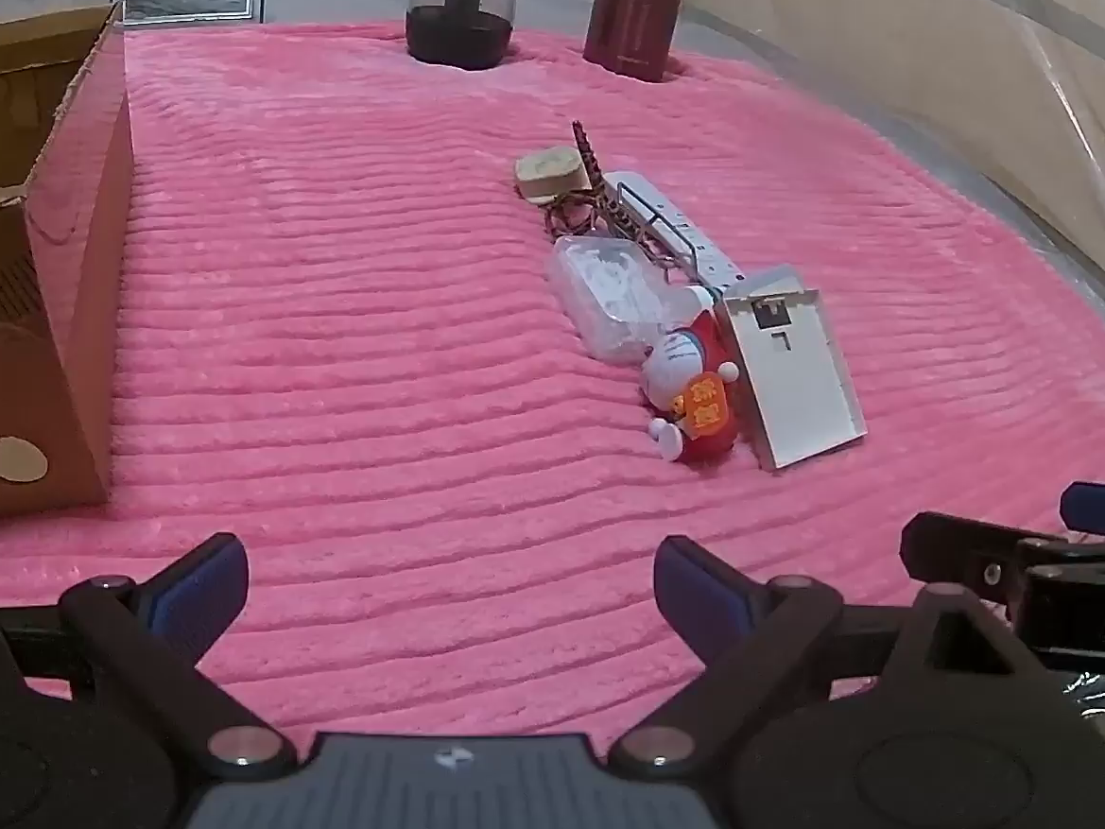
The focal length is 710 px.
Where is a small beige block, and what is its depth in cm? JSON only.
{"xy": [547, 175], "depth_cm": 48.0}
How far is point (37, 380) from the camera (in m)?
0.20
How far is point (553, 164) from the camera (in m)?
0.49
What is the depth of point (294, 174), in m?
0.48
